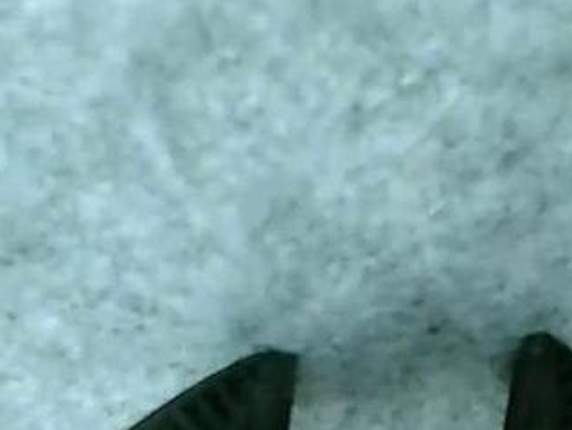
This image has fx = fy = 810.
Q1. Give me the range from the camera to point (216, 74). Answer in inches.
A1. Roughly 3.3 in from the viewpoint.

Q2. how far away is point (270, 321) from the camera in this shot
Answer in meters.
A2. That's 0.108 m.

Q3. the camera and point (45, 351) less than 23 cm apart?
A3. Yep.

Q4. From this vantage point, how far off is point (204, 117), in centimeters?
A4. 8.6 cm from the camera.

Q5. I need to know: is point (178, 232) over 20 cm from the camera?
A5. Nope.

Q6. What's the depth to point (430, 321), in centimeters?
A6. It's 11.0 cm away.

